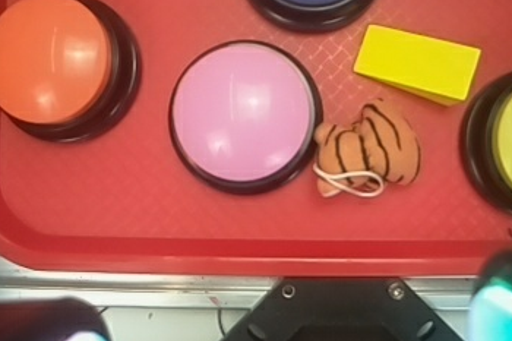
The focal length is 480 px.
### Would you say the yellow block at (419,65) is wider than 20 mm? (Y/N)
Y

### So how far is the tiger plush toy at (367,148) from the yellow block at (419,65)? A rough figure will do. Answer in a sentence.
That's roughly 62 mm.

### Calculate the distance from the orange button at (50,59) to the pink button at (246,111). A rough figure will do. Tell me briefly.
Straight line: 116 mm.

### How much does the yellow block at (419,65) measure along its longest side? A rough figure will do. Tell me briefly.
About 67 mm.

